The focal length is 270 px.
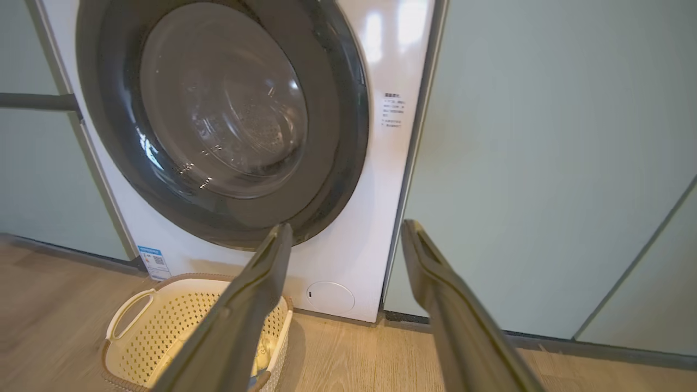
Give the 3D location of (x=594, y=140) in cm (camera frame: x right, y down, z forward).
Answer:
(34.6, -7.5, 35.8)

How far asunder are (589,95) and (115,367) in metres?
0.811

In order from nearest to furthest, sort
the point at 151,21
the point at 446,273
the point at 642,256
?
the point at 446,273 < the point at 151,21 < the point at 642,256

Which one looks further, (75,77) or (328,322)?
(328,322)

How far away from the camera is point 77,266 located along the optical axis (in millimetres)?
769

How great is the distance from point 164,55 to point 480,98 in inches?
18.67

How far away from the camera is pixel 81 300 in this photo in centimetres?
66.5

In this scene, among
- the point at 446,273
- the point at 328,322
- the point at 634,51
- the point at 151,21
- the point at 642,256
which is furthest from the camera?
the point at 328,322

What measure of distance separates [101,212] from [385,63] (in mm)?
697

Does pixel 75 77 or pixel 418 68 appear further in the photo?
pixel 75 77

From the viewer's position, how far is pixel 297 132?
1.394ft

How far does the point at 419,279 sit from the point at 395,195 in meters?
0.373

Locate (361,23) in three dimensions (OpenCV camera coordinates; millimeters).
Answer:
(19, -214, 331)

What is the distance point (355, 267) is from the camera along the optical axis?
0.541 m

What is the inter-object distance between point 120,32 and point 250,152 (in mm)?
249

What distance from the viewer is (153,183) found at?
487 millimetres

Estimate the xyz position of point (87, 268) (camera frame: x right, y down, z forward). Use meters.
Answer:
(-0.773, 0.222, 0.763)

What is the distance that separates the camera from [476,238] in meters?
0.465

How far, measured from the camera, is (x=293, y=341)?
0.599m

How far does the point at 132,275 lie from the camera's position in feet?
2.454

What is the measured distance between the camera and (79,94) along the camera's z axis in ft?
1.483

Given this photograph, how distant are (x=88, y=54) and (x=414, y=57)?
1.592ft

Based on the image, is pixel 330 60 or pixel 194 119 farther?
pixel 194 119
